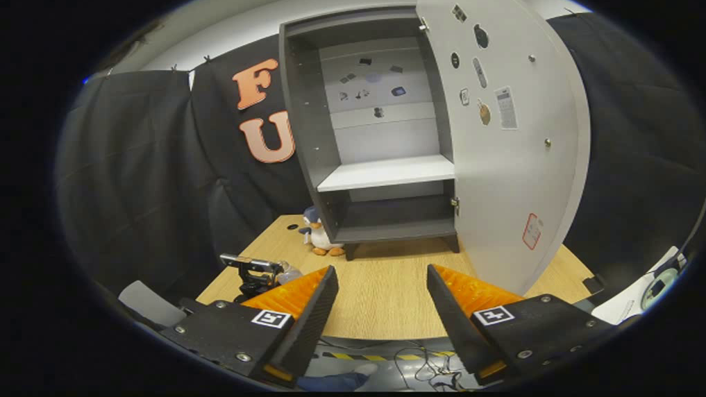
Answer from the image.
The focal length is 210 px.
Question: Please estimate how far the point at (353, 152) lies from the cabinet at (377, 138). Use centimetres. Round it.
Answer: 12cm

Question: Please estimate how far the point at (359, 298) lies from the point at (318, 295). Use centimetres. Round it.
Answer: 49cm

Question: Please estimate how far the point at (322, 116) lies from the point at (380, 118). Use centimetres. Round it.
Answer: 24cm

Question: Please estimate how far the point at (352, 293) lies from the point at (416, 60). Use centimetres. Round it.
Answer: 99cm

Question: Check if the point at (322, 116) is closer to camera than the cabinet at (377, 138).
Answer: yes

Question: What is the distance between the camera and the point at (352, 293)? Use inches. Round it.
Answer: 22in

